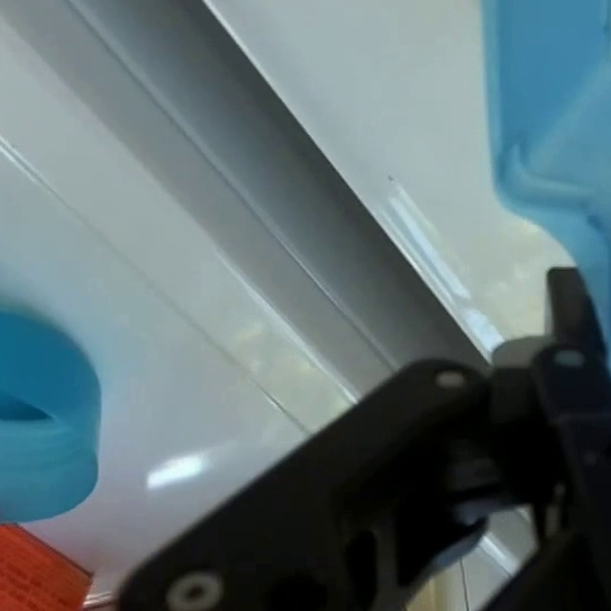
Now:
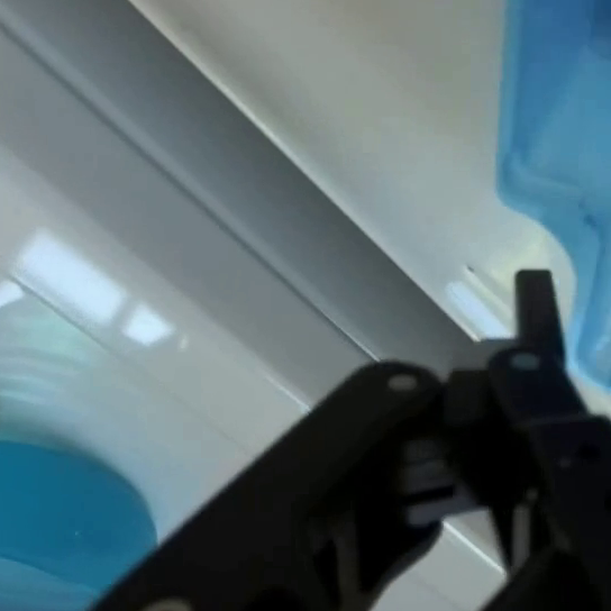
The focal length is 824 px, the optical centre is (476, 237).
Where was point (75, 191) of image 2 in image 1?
[76, 93]
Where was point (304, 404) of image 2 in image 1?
[239, 276]
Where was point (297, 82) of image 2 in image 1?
[269, 20]
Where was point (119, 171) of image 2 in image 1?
[106, 81]
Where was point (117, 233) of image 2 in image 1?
[106, 128]
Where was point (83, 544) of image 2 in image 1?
[49, 385]
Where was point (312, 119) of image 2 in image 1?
[277, 47]
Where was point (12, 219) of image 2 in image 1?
[23, 111]
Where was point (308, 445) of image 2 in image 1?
on the gripper
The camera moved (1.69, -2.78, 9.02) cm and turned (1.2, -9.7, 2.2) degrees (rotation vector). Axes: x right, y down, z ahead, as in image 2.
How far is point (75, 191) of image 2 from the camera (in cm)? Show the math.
In image 1: (76, 93)
Lens distortion: small
With the camera's turn undone = (76, 93) rotated by (-1.2, 9.7, -2.2) degrees = (233, 131)
Disparity in x = 233 - 75 = 158 px
Pixels from centre = 233 - 476 = -243 px
Depth = (focal length * move right - pixels from centre * move ahead) / disparity = (824 * 1.69 - (-243) * 9.02) / 158 = (1392.56 - (-2191.86)) / 158 = 3584.42 / 158 = 22.7 cm
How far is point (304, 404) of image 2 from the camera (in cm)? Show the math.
In image 1: (239, 276)
Lens distortion: small
With the camera's turn undone = (239, 276) rotated by (-1.2, 9.7, -2.2) degrees = (386, 298)
Disparity in y = 298 - 404 = -106 px
Pixels from centre = 298 - 237 = 61 px
Depth = (focal length * move down - pixels from centre * move ahead) / disparity = (824 * (-2.78) - 61 * 9.02) / (-106) = (-2290.72 - 550.22) / (-106) = -2840.94 / (-106) = 26.8 cm
